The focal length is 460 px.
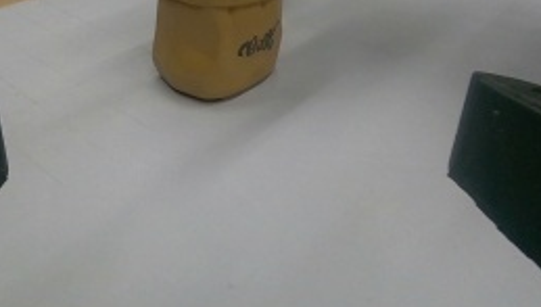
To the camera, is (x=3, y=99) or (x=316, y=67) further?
(x=316, y=67)

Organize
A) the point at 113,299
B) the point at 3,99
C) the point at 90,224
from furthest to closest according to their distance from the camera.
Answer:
the point at 3,99
the point at 90,224
the point at 113,299

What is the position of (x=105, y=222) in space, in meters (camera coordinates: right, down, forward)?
(-0.073, 0.031, 0.196)

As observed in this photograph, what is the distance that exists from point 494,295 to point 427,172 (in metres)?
0.070

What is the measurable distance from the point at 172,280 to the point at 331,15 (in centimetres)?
28.4

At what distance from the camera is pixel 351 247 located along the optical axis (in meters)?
0.203

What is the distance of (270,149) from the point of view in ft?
0.809

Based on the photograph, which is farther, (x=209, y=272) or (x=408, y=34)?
(x=408, y=34)

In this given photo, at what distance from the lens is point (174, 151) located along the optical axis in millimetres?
237

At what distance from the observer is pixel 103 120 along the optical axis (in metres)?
0.251

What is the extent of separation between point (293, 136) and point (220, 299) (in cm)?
10.9

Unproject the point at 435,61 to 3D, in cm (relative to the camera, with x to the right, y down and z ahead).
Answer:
(11.7, -6.7, 34.2)

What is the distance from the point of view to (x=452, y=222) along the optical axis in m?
0.221

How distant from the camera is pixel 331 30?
36.8cm

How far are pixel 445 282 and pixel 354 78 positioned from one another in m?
0.156

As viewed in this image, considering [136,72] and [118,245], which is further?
[136,72]

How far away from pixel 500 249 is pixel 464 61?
17.7 centimetres

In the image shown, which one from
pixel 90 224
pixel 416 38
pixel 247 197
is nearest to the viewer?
pixel 90 224

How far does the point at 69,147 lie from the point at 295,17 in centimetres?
22.8

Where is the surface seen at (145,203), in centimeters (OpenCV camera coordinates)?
(-5.8, 2.3, 20.7)

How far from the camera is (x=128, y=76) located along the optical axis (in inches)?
11.39

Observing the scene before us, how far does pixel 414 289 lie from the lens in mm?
191

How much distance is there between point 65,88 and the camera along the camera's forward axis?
27.1cm
